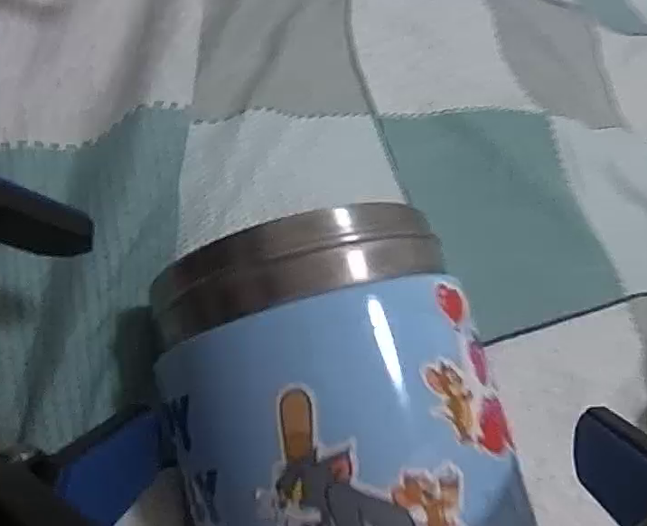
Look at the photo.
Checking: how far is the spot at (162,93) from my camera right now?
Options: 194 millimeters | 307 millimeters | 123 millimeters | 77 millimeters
194 millimeters
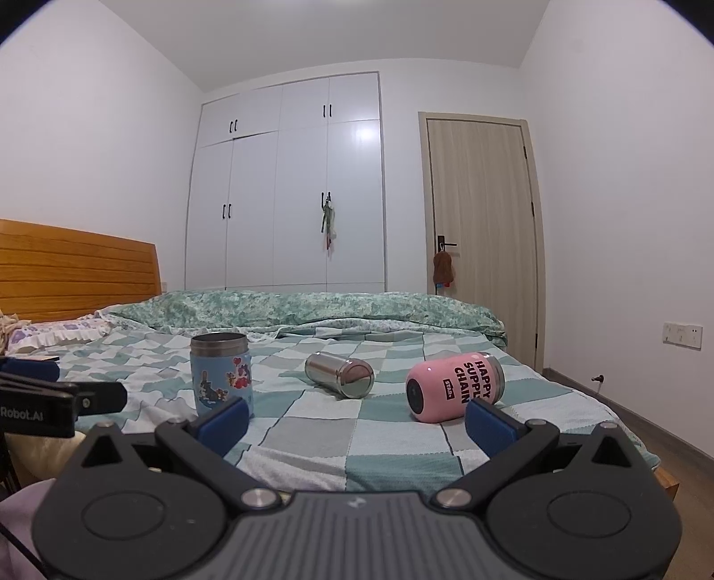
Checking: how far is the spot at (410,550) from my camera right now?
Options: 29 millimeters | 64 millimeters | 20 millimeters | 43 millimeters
43 millimeters
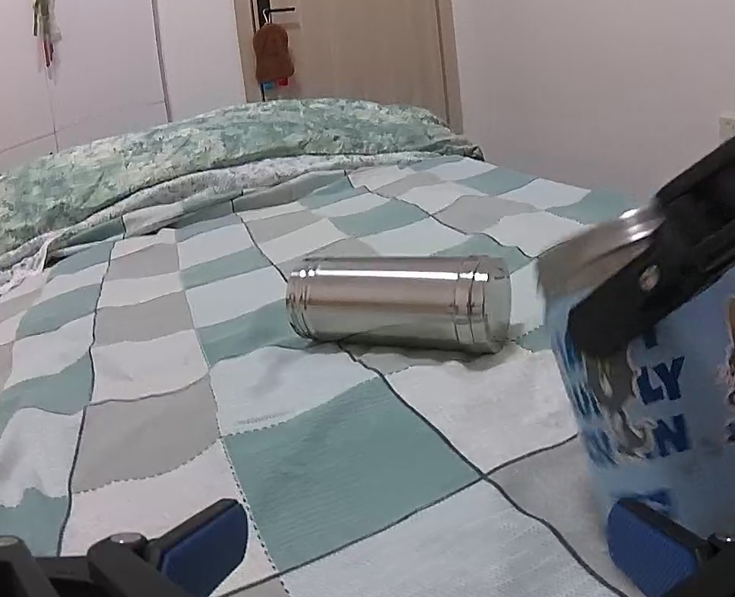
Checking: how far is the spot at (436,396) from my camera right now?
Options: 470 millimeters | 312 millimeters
312 millimeters
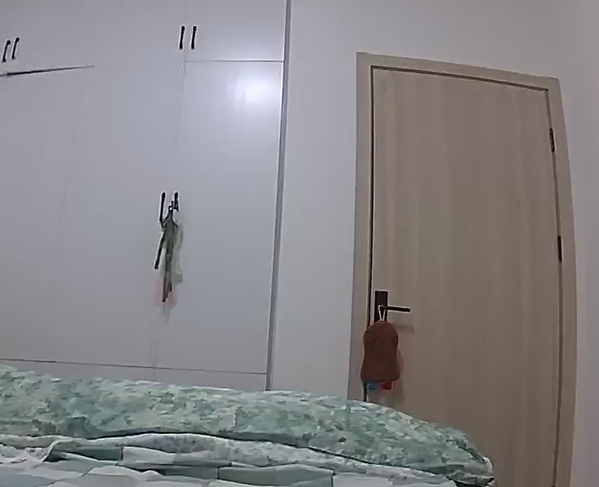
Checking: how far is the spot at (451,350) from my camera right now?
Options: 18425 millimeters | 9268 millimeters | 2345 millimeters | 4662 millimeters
2345 millimeters
